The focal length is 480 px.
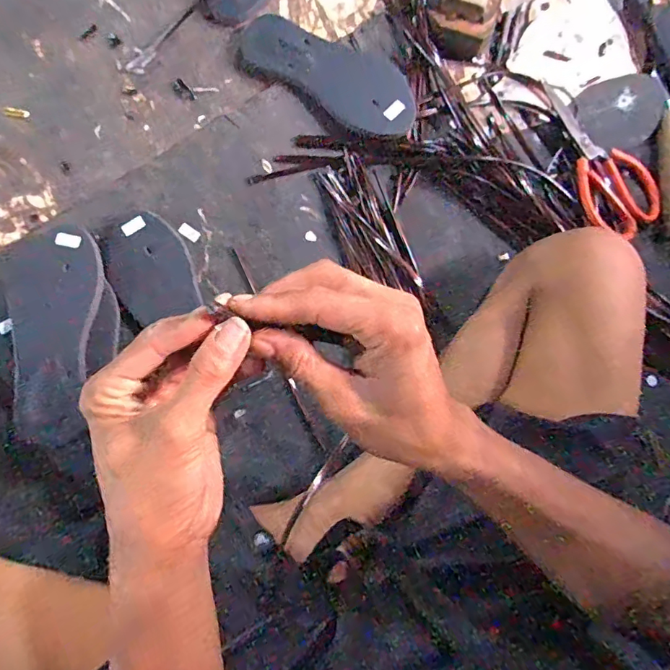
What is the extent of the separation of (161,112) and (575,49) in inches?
20.73

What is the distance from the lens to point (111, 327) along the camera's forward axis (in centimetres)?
51.5

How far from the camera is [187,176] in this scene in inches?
21.65

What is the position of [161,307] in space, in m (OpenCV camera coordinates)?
(-0.198, -0.033, 0.533)

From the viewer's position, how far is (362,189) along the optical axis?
54.0cm

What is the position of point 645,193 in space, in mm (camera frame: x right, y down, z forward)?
(365, -172, 578)

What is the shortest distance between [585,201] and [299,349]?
45.4cm

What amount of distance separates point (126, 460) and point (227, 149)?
42.1cm

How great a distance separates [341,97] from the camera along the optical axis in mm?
549

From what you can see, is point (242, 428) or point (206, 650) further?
point (242, 428)

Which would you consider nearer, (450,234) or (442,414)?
(442,414)

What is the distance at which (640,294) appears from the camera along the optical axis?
0.463m

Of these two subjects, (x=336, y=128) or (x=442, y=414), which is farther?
(x=336, y=128)

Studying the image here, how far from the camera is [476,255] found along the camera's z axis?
0.574m

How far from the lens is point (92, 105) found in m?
0.554

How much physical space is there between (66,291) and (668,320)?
2.221 feet

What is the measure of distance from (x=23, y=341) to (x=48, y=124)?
0.270 meters

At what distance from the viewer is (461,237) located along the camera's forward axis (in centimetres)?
57.4

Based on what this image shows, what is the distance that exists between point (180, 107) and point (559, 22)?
1.606 feet

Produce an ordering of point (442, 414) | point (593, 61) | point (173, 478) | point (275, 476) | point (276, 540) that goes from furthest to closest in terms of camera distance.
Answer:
1. point (593, 61)
2. point (275, 476)
3. point (276, 540)
4. point (442, 414)
5. point (173, 478)

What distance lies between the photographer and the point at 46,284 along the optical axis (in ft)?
1.649

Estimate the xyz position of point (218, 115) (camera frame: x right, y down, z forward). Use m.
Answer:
(-0.145, -0.271, 0.558)

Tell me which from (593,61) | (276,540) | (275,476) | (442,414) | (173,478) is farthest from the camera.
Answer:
(593,61)
